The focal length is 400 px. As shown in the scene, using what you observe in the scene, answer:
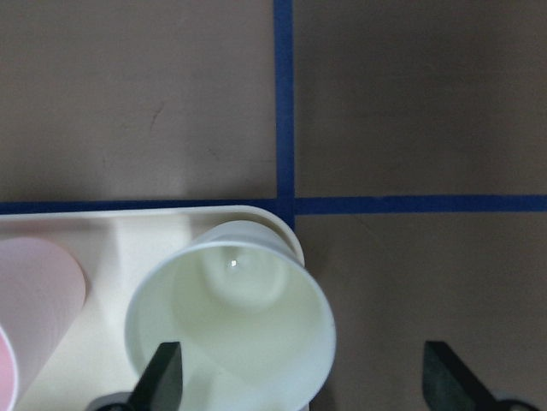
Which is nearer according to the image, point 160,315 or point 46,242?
point 160,315

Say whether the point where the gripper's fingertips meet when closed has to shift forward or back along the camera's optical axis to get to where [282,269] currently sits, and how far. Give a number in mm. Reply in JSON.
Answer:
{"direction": "forward", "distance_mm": 67}

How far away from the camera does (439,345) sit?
0.454 ft

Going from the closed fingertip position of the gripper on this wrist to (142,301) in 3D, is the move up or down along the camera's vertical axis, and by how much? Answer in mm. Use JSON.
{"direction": "up", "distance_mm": 19}

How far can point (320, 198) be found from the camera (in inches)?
8.83

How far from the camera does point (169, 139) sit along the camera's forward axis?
0.709ft

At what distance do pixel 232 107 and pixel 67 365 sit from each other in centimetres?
18.1

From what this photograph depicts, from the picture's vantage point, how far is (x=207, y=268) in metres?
0.228

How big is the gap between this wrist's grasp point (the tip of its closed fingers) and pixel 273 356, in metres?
0.034

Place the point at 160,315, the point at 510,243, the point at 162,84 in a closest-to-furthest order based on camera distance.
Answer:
1. the point at 160,315
2. the point at 162,84
3. the point at 510,243

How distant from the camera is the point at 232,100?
0.213 meters

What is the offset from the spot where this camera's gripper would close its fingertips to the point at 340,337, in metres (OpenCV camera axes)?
(0.027, 0.022, 0.080)

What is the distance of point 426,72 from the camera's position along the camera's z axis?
21.3cm

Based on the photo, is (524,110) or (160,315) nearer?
(160,315)

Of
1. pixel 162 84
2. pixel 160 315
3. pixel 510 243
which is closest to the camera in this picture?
pixel 160 315

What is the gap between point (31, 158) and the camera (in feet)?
0.708

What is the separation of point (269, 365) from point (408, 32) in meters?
0.182

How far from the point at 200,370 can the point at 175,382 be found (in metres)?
0.046

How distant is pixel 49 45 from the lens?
20.6 cm

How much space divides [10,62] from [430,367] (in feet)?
0.800

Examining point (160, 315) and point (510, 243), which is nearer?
point (160, 315)

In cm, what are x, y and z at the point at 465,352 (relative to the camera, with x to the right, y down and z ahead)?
(11.7, 8.9, 24.4)

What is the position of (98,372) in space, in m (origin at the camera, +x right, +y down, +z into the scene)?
(-0.107, 0.100, 0.239)

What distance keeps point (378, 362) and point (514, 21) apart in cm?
20.7

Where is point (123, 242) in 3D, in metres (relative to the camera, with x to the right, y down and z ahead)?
(-0.086, 0.020, 0.223)

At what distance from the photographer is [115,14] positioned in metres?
0.204
